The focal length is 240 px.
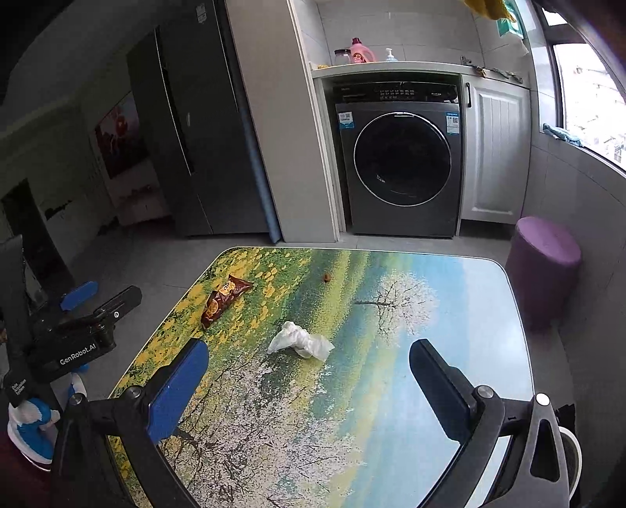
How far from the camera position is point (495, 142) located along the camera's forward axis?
77.5cm

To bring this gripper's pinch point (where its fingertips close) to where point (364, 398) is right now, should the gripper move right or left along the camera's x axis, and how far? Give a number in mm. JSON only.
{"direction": "right", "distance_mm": 58}

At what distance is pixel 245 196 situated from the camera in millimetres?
1330

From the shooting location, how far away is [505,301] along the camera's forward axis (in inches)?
10.56

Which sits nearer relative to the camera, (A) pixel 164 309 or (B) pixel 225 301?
(B) pixel 225 301

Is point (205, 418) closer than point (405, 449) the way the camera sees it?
No

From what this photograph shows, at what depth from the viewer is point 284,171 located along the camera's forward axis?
114.5 cm

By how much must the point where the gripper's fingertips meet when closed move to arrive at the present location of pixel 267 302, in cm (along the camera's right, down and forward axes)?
(-6.8, 1.2, 24.6)

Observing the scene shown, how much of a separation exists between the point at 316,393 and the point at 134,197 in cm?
317.2

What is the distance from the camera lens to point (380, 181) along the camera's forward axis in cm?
108.9

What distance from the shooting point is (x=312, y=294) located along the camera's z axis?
372 millimetres

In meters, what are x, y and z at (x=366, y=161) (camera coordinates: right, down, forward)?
(0.278, -0.531, 1.052)

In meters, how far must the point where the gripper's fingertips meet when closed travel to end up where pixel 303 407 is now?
0.15

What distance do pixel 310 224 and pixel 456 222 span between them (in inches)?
31.89

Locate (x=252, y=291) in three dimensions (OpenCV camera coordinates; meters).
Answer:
(-0.096, 0.033, 0.406)

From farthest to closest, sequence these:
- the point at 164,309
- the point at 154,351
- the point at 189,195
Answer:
the point at 189,195 > the point at 164,309 > the point at 154,351

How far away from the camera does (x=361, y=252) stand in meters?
0.43

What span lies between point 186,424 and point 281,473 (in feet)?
0.44

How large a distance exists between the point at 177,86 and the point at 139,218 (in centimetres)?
202.3

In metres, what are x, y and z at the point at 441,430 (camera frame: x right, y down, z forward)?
(0.132, 0.158, 0.176)

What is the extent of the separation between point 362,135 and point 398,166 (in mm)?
224

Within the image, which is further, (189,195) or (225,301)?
(189,195)

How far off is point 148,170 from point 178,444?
2.88 metres

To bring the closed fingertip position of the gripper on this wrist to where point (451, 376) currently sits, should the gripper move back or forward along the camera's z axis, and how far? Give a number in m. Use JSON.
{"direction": "back", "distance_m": 0.057}

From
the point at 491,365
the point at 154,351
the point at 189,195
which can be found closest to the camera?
the point at 491,365

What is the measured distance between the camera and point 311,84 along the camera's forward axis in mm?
845

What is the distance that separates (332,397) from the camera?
23.7cm
